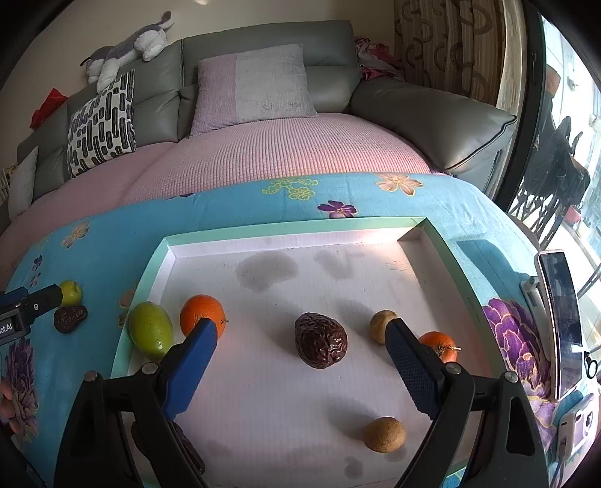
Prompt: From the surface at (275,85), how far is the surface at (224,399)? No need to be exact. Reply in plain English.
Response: Between the surface at (275,85) and the surface at (224,399), the distance is 77cm.

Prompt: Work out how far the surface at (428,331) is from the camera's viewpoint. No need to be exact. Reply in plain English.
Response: The surface at (428,331) appears at a camera distance of 16cm.

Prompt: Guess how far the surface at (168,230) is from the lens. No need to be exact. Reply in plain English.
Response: From the viewpoint of this photo, the surface at (168,230) is 28cm away.

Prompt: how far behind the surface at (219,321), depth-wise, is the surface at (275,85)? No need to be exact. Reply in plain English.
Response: The additional distance from the camera to the surface at (275,85), beyond the surface at (219,321), is 41cm.

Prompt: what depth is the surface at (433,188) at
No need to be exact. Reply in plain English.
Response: The camera sees the surface at (433,188) at a depth of 32cm.

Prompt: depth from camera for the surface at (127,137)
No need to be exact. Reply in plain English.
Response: From the viewpoint of this photo, the surface at (127,137) is 60cm away.

